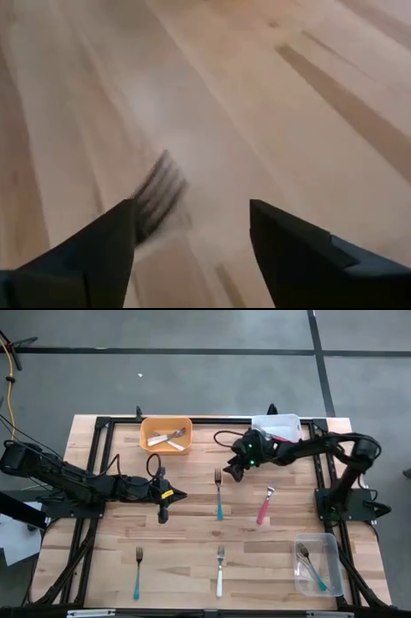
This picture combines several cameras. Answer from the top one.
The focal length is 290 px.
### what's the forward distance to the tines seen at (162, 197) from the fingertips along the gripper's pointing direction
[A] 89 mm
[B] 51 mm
B

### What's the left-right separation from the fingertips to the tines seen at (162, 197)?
left 14 mm

